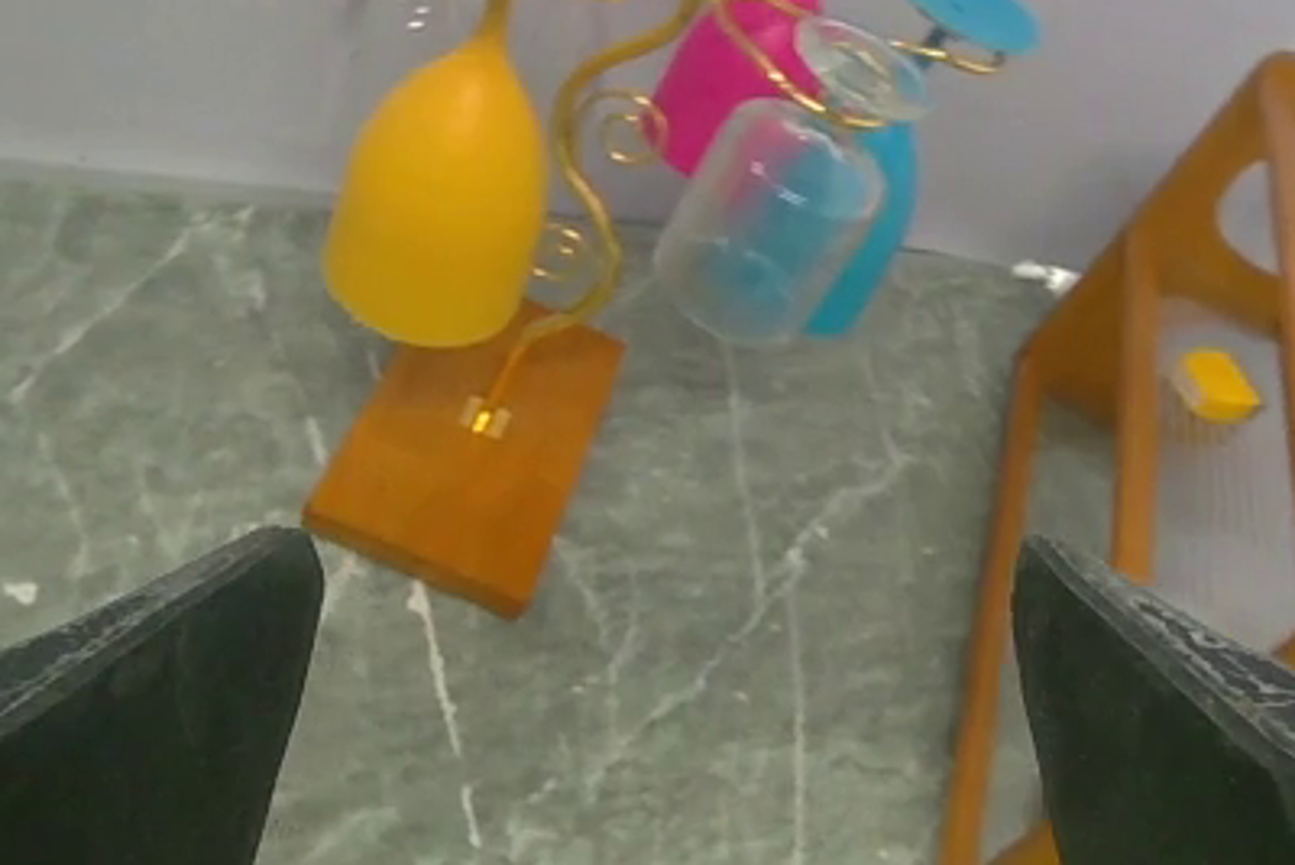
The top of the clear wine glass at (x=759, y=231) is 34.2 cm above the table.
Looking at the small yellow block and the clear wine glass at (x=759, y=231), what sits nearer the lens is the clear wine glass.
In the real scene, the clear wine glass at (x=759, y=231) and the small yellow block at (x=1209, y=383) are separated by 40.1 cm, point to point.
